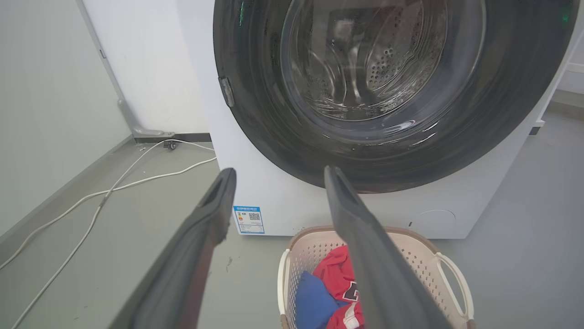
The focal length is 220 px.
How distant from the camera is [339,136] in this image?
435mm

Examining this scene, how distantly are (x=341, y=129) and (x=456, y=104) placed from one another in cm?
19.4

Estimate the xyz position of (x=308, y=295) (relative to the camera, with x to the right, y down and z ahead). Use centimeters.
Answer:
(3.8, 28.4, 45.9)

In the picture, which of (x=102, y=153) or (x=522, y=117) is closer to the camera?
(x=522, y=117)

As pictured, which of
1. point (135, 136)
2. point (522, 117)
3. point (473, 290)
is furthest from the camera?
point (135, 136)

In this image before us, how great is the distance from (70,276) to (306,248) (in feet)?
2.188

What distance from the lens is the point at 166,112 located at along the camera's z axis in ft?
3.549

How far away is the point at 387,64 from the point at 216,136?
0.347 m

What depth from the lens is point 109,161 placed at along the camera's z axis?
1017mm

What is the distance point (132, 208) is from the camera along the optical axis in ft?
2.614

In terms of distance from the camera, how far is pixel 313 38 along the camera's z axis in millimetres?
372

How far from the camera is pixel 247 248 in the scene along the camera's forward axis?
0.630m

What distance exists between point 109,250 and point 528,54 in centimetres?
103.9

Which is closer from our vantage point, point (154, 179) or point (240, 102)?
point (240, 102)

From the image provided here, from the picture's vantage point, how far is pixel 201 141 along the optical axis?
1162 mm

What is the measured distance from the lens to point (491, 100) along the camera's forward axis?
0.332 meters

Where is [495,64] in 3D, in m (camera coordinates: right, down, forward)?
(0.300, -0.137, 0.311)

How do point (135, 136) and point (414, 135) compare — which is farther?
point (135, 136)

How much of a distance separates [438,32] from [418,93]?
10.3 cm

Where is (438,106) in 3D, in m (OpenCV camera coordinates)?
(0.262, -0.091, 0.387)

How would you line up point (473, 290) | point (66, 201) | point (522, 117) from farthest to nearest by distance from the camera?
point (66, 201)
point (473, 290)
point (522, 117)

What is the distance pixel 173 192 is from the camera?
85.7 centimetres

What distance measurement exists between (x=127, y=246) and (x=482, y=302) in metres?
0.942
